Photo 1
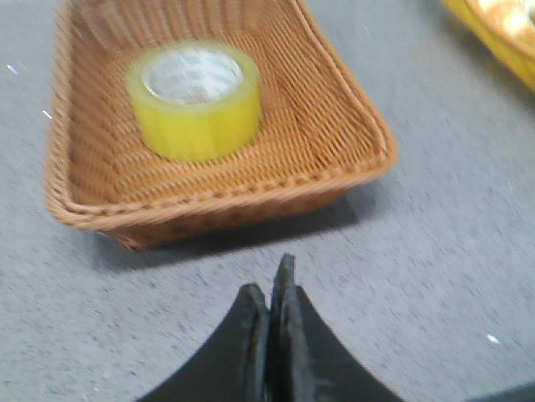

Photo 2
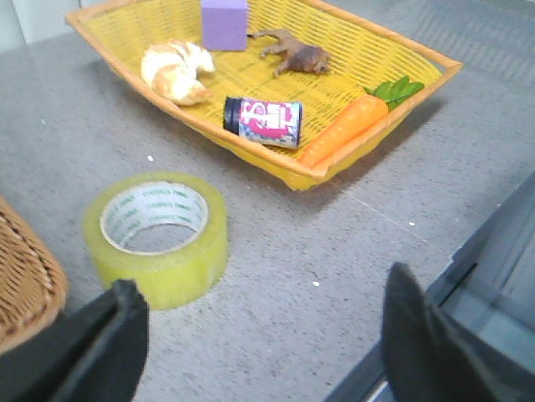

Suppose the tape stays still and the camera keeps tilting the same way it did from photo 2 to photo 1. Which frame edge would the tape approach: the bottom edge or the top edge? The top edge
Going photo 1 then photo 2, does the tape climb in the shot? No
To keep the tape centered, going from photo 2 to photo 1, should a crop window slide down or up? Up
